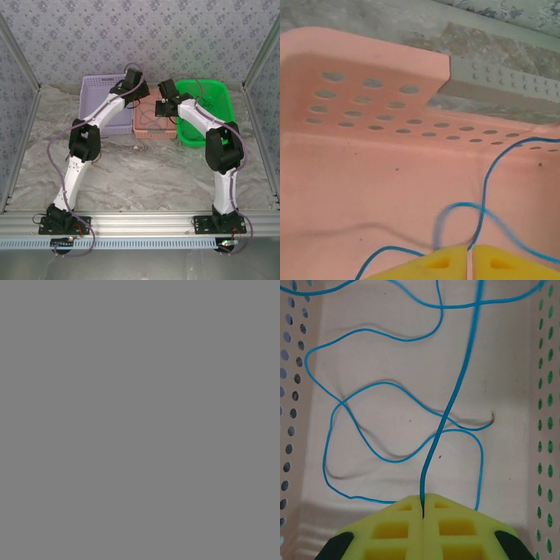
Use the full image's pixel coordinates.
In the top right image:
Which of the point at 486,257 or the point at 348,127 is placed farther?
the point at 348,127

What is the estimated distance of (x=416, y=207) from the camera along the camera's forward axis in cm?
20.6

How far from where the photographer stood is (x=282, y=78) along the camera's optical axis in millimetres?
123

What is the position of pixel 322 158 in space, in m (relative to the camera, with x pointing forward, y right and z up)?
(0.191, -0.049, -0.009)

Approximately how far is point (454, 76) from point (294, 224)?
0.104 meters

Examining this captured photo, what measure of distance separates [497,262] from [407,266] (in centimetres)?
1.9

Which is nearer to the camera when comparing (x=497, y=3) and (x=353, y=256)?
(x=353, y=256)

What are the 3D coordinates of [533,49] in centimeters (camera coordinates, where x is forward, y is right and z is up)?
(28.0, 9.0, 7.2)

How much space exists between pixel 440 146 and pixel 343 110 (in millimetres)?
69

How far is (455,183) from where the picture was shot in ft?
0.716

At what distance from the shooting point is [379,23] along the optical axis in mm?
231

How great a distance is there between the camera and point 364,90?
14.6cm

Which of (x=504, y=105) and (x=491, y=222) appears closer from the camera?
(x=504, y=105)

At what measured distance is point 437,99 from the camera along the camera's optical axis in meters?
0.165

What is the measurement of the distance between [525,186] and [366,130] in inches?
4.51

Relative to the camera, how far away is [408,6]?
262mm

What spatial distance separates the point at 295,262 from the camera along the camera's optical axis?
17.6 cm
